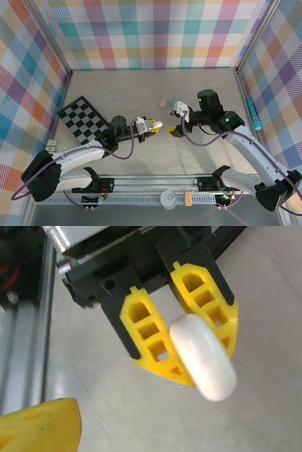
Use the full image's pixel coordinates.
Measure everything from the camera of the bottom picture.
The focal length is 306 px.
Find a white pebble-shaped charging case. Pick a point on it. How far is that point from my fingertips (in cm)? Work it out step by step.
Where the fingertips would meet: pixel (193, 414), depth ≈ 9.3 cm
White pebble-shaped charging case: pixel (203, 356), depth ≈ 14.4 cm
Ahead = object depth - fingertip depth = 14.4 - 9.3 = 5.1 cm
Right of the fingertips ≈ 0.6 cm
Down from the fingertips ≈ -0.8 cm
Total distance = sqrt(ahead^2 + right^2 + down^2) = sqrt(5.1^2 + 0.6^2 + (-0.8)^2) = 5.2 cm
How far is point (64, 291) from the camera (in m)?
0.453
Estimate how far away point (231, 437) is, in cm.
34.3
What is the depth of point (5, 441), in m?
0.070
